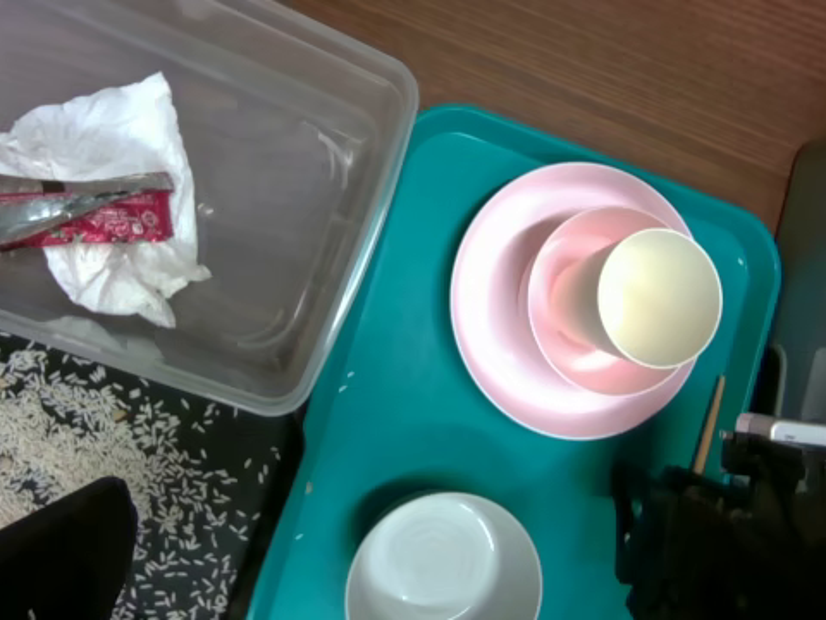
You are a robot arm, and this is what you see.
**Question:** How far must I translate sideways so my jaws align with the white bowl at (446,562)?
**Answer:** 2.8 cm right, more or less.

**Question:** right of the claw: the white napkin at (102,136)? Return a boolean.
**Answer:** False

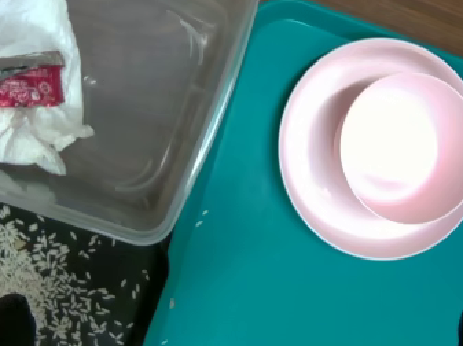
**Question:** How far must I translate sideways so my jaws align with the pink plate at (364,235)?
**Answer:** 9.9 cm right, more or less.

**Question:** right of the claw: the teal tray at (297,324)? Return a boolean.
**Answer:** True

